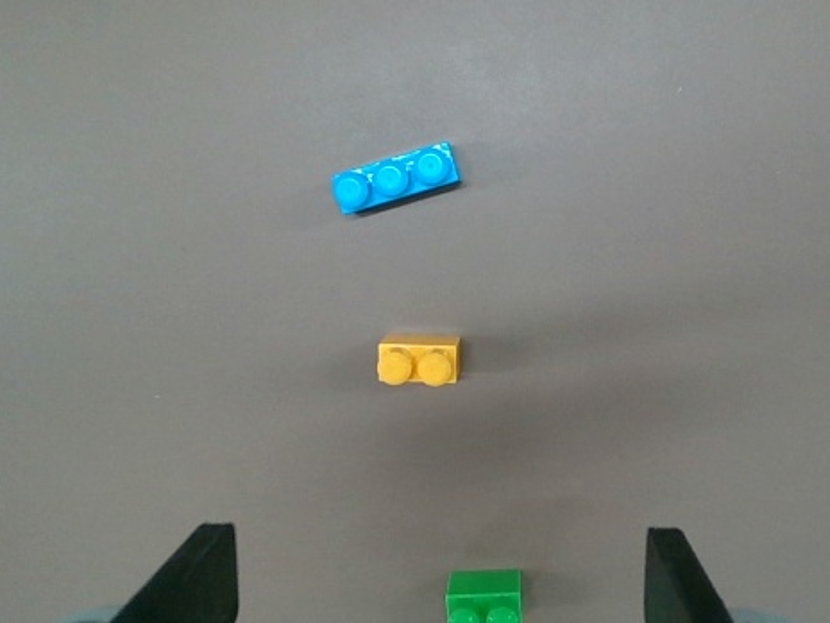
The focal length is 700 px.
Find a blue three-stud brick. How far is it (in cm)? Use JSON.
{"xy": [394, 176], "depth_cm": 52.2}
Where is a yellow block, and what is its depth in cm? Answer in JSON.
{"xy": [421, 364], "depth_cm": 54.2}
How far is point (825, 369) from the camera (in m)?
0.58
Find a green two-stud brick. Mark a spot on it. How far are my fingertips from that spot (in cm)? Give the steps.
Where the fingertips would meet: pixel (445, 542), depth ≈ 16.4 cm
Green two-stud brick: pixel (487, 600), depth ≈ 57.5 cm
Forward = object depth - fingertip depth = 57.5 - 16.4 = 41.1 cm
Right of the fingertips ≈ 0.9 cm
Down from the fingertips ≈ 20.5 cm
Total distance = √(forward² + right² + down²) = √(41.1² + 0.9² + 20.5²) = 45.9 cm
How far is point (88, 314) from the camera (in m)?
0.59
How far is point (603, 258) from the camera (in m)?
0.57
